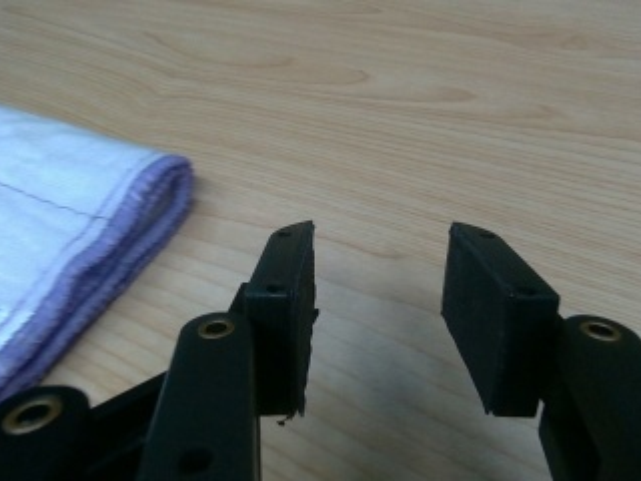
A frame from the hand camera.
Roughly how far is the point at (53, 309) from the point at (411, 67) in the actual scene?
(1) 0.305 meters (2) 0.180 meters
(2)
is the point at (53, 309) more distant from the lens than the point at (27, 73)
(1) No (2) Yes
(1)
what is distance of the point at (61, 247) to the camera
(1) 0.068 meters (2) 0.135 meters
(2)
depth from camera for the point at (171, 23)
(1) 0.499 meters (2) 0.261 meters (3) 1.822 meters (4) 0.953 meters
(2)
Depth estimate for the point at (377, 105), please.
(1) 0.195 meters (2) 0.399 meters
(1)
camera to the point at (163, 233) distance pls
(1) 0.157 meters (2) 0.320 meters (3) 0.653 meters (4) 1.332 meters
(1)
